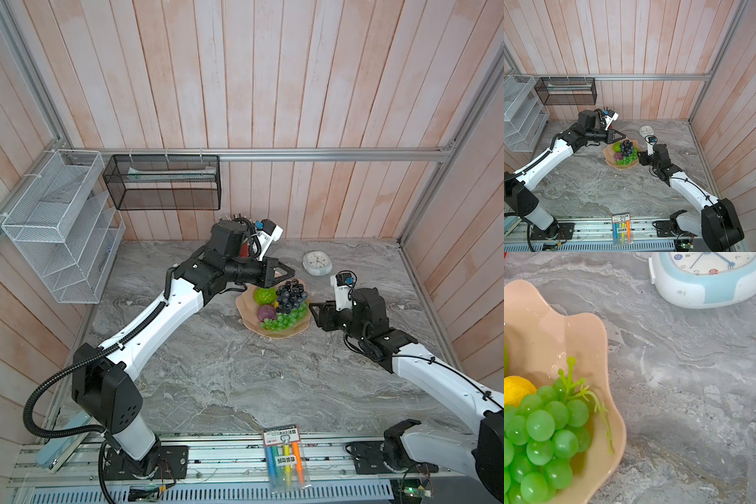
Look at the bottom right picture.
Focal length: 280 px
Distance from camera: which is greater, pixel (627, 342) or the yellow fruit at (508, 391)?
Pixel (627, 342).
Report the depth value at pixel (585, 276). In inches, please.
14.0 inches.
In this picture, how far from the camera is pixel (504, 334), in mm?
280 millimetres.
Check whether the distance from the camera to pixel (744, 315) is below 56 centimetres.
Yes.
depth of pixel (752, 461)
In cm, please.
25.9 centimetres.
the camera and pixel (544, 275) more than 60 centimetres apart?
No.
